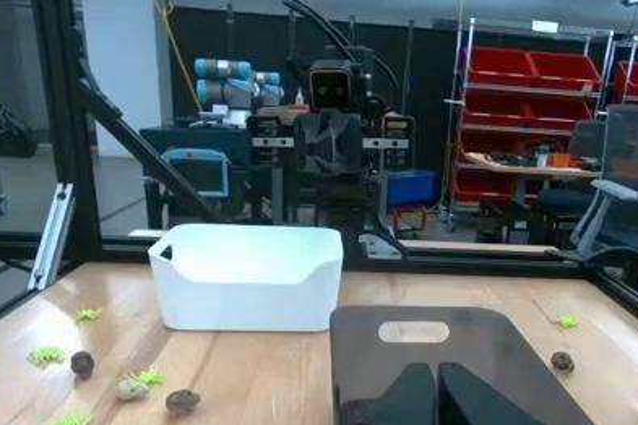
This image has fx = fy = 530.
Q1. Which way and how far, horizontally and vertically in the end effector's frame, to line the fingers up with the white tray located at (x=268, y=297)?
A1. Left 0.104 m, down 0.107 m.

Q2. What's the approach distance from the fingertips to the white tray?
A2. 0.323 m.

